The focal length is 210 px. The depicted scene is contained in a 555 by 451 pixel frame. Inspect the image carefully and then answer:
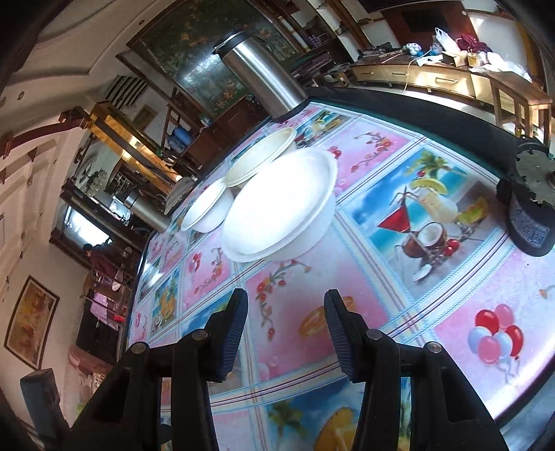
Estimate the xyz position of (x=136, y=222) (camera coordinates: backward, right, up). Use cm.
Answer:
(-427.0, -355.3, 38.7)

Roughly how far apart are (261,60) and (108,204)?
6.26 metres

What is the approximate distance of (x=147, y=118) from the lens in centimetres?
376.6

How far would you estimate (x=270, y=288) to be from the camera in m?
0.22

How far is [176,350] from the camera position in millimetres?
65

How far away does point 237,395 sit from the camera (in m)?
0.16

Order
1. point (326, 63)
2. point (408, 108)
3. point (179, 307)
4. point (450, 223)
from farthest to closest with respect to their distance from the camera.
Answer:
1. point (326, 63)
2. point (179, 307)
3. point (408, 108)
4. point (450, 223)

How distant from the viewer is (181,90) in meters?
2.31

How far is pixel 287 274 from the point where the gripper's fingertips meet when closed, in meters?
0.09

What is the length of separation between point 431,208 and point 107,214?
16.035 feet

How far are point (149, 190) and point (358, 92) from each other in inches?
237.17

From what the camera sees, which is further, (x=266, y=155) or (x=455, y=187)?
(x=266, y=155)

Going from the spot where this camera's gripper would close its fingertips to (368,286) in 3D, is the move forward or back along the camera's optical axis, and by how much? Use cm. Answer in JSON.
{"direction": "forward", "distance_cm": 2.8}

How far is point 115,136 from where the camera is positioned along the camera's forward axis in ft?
7.44

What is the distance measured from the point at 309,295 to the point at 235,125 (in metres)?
3.23

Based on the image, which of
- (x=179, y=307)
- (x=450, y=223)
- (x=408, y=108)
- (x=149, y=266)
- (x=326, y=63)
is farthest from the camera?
(x=326, y=63)

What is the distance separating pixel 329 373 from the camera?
0.13m

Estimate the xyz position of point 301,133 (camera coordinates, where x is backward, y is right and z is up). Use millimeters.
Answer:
(-402, 37, 217)

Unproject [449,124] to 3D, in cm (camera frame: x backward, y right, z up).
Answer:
(-17.6, 20.7, 14.2)

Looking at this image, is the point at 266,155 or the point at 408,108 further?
the point at 266,155

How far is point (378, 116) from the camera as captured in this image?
0.901 feet

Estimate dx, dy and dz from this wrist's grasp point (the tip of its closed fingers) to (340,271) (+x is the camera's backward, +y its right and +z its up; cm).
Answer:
(-5.3, 4.9, 0.8)

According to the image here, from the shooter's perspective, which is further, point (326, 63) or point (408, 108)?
point (326, 63)

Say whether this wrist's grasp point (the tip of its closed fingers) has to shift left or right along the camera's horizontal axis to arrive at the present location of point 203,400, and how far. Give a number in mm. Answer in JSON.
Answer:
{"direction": "left", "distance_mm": 25}

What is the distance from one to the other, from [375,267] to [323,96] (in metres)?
0.48

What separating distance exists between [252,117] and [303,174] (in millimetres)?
3106

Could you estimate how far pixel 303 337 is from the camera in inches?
6.56
